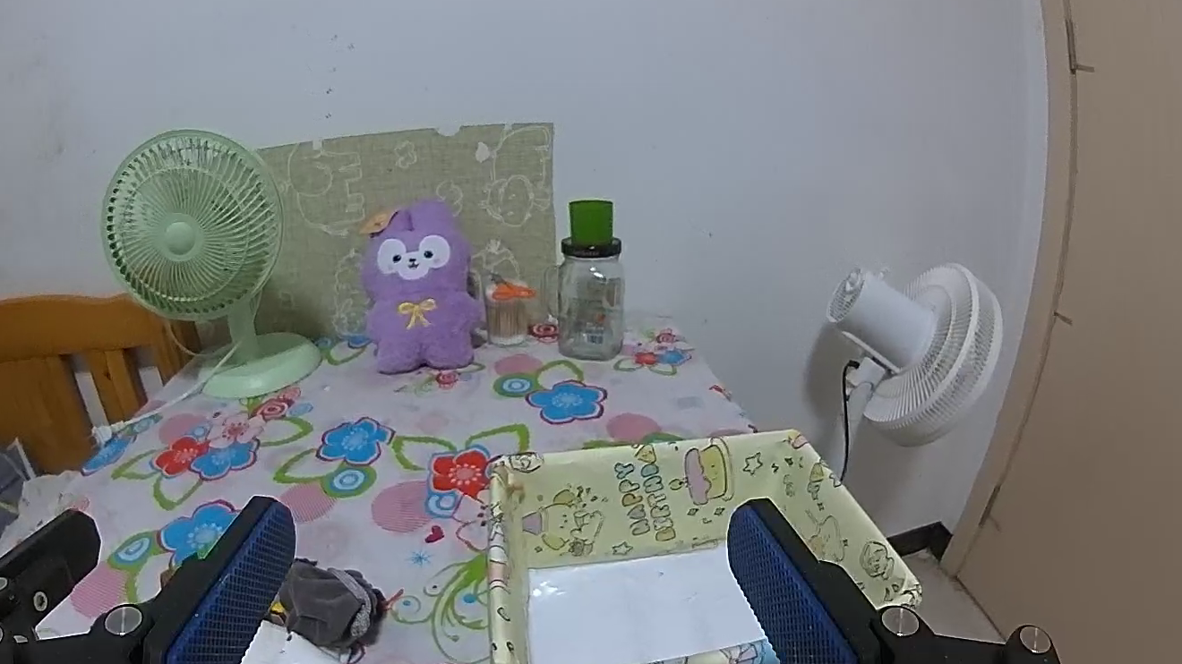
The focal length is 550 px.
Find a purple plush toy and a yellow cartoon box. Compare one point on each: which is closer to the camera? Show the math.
Purple plush toy: pixel (422, 319), depth ≈ 64.3 cm
Yellow cartoon box: pixel (630, 646), depth ≈ 28.1 cm
Depths: 28.1 < 64.3
Closer: yellow cartoon box
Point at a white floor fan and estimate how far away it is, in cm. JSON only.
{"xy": [929, 344], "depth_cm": 61.6}
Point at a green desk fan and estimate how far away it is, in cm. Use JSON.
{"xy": [192, 202], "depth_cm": 48.9}
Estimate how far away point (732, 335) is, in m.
0.823
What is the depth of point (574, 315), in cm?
65.5
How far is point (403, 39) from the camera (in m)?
0.639
